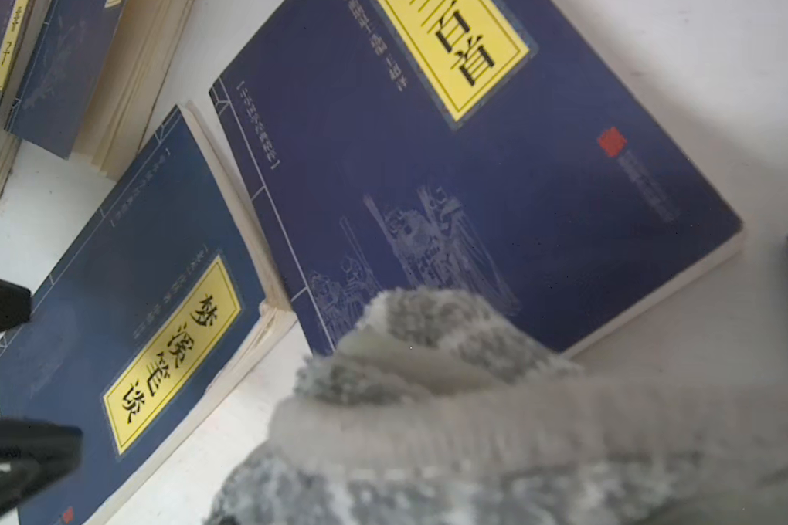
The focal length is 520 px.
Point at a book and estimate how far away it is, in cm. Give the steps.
Pixel: (450, 154)
Endpoints: (289, 294), (583, 40)
Apparent size = √((583 − 289)² + (294 − 40)²) = 389 px
Physical size ≈ 13.1 cm
Distance = focal length × physical size ÷ apparent size = 520 × 13.1 ÷ 389 = 17.5 cm
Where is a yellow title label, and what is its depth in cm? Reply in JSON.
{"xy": [192, 330], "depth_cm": 22.6}
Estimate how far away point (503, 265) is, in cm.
16.6
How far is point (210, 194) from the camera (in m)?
0.23
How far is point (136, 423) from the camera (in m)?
0.24
